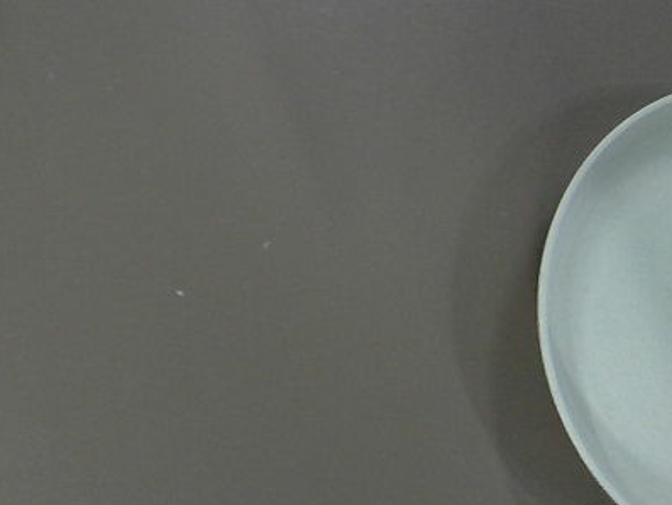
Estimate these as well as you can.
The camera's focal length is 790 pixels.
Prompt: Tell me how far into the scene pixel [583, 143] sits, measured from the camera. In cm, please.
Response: 36 cm

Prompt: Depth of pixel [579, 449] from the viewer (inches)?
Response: 13 in

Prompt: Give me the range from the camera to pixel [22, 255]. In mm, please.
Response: 308 mm

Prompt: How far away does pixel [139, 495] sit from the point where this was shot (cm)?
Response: 31 cm

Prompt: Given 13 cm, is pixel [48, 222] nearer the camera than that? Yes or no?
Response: No

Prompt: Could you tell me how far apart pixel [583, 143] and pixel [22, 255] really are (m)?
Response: 0.25 m

